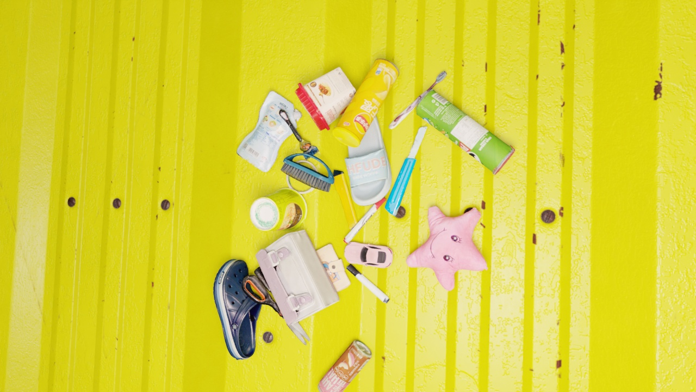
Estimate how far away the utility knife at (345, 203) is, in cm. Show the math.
Opposite edges: (335, 170), (355, 224)
Physical span across the line of sight: about 14.3 cm
Span in the image = sqrt((355 - 335)^2 + (224 - 170)^2) = 58 px
Focal length: about 500 px
Depth = focal length * physical span / span in the image = 500 * 14.3 / 58 = 123.3 cm
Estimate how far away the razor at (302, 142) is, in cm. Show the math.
Opposite edges: (279, 111), (315, 153)
Physical span across the line of sight: about 14.2 cm
Span in the image = sqrt((315 - 279)^2 + (153 - 111)^2) = 55 px
Depth = focal length * physical span / span in the image = 500 * 14.2 / 55 = 129.1 cm
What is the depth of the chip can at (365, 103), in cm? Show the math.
Opposite edges: (388, 60), (342, 143)
Physical span across the line of sight: about 22.2 cm
Span in the image = sqrt((388 - 342)^2 + (143 - 60)^2) = 95 px
Depth = focal length * physical span / span in the image = 500 * 22.2 / 95 = 116.8 cm
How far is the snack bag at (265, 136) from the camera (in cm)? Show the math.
Opposite edges: (287, 100), (251, 164)
Physical span across the line of sight: about 19.1 cm
Span in the image = sqrt((287 - 251)^2 + (164 - 100)^2) = 73 px
Depth = focal length * physical span / span in the image = 500 * 19.1 / 73 = 130.8 cm
